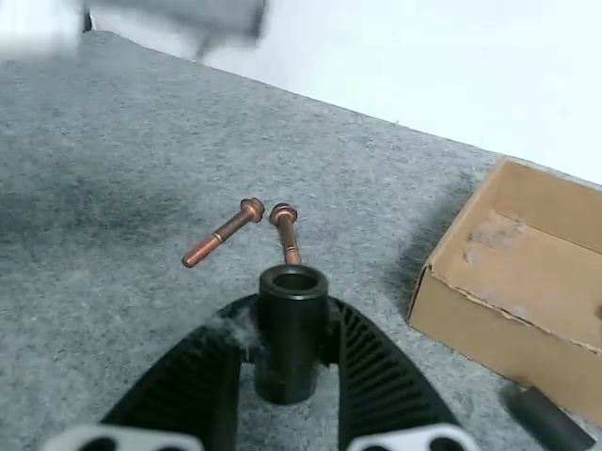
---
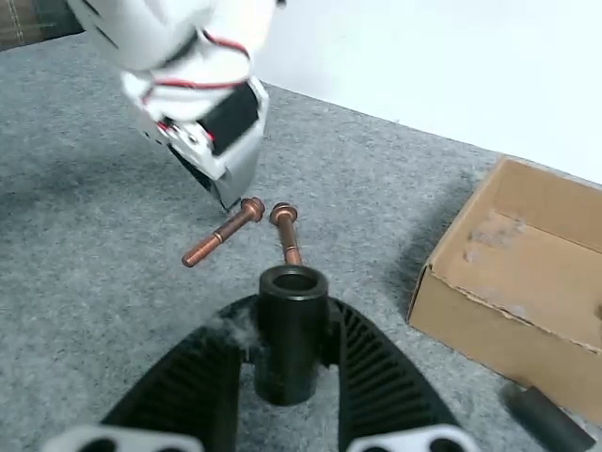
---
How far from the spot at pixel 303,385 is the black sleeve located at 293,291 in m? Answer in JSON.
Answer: {"answer_m": 0.028}
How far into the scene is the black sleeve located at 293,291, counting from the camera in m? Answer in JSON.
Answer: {"answer_m": 0.111}
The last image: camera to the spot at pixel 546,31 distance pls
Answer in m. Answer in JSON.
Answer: {"answer_m": 0.372}
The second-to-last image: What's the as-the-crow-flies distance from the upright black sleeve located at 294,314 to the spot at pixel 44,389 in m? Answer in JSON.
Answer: {"answer_m": 0.177}
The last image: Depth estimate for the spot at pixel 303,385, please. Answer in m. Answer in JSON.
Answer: {"answer_m": 0.118}
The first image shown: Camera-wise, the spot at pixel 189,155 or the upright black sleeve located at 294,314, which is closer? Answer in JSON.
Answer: {"answer": "upright black sleeve located at 294,314"}
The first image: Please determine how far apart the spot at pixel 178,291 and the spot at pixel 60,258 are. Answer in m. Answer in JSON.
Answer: {"answer_m": 0.087}
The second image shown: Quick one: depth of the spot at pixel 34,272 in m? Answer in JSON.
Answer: {"answer_m": 0.273}
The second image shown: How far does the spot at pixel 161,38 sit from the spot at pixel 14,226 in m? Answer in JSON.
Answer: {"answer_m": 0.216}
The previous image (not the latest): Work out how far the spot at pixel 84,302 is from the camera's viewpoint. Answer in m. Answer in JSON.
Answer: {"answer_m": 0.257}
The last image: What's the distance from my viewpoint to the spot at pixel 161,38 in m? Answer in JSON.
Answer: {"answer_m": 0.172}
